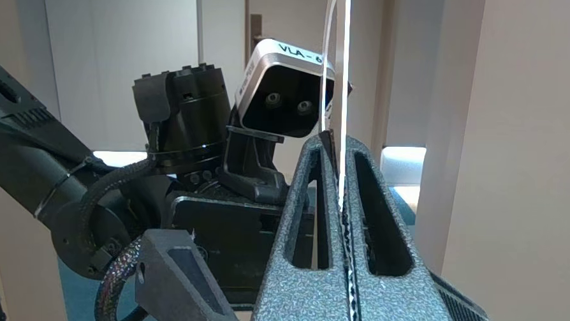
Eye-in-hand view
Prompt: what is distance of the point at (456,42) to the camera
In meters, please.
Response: Looks like 0.765 meters.

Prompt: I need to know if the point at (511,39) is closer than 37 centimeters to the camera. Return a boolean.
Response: False

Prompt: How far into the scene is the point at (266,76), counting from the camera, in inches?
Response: That's 8.0 inches.

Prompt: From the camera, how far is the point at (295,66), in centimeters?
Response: Its depth is about 20.4 centimeters.

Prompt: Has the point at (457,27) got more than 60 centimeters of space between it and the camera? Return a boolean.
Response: True

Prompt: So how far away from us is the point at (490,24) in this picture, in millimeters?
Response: 651 millimeters.

